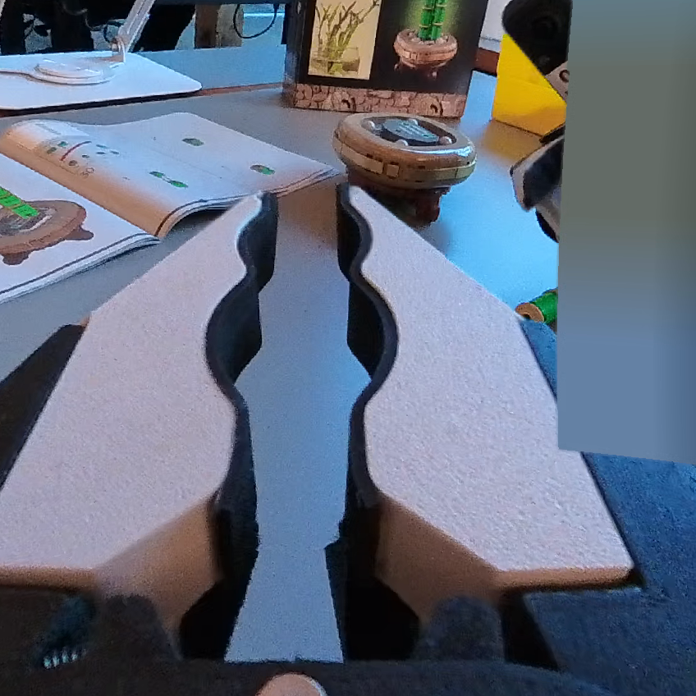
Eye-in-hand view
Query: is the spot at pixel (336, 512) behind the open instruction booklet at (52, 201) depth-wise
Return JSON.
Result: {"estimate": false}
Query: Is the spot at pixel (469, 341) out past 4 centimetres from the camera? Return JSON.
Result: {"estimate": true}
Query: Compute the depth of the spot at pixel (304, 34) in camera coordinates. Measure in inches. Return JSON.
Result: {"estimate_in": 23.9}
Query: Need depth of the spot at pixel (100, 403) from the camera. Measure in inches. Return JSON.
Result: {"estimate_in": 3.3}
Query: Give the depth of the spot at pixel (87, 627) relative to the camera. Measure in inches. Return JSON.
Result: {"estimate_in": 2.6}
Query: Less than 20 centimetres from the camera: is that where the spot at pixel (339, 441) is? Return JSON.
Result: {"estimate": false}
